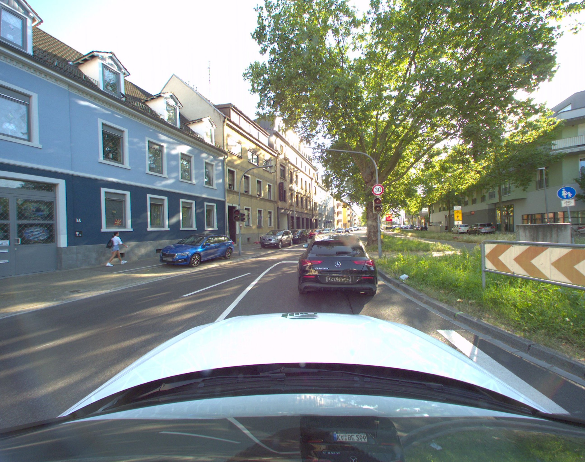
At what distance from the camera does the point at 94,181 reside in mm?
10353

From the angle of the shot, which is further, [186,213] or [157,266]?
[186,213]

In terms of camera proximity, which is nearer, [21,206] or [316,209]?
[21,206]

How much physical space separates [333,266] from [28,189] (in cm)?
1217

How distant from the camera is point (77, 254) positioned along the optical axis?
9.66m

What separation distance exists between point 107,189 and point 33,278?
475 centimetres

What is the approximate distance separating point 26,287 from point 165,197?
805 cm

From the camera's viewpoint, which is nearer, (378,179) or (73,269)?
(73,269)

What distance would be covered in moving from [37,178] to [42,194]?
2.03ft

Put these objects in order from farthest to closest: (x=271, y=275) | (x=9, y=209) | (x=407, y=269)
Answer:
(x=9, y=209)
(x=271, y=275)
(x=407, y=269)

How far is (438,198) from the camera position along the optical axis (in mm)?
43473

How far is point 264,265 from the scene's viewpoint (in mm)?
9952

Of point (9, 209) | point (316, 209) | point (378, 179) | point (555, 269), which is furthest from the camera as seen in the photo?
point (316, 209)

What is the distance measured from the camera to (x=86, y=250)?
9.95 meters

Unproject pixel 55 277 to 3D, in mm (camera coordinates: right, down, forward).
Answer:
(-8842, 1718, 8030)

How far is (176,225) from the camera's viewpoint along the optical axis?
14.5 meters

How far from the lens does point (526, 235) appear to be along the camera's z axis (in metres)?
7.28

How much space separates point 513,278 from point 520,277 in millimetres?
260

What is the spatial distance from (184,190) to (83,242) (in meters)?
6.43

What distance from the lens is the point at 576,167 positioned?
71.4ft

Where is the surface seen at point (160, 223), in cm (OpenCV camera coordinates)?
(-876, -38, 1403)

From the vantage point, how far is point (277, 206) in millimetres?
29002

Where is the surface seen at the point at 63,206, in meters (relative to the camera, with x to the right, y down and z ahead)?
(-9.88, -0.95, 9.27)
